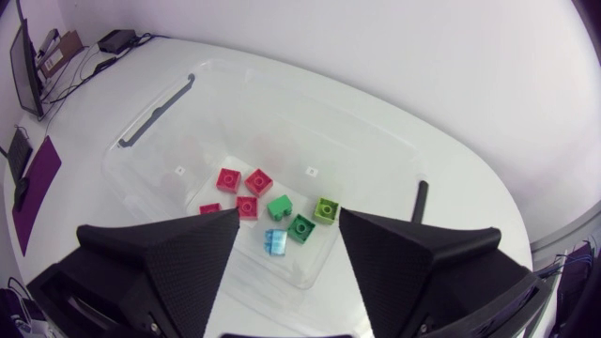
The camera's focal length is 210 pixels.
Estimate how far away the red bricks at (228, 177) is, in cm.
33.2
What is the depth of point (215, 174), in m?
0.345
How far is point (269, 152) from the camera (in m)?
0.304
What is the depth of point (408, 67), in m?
0.392
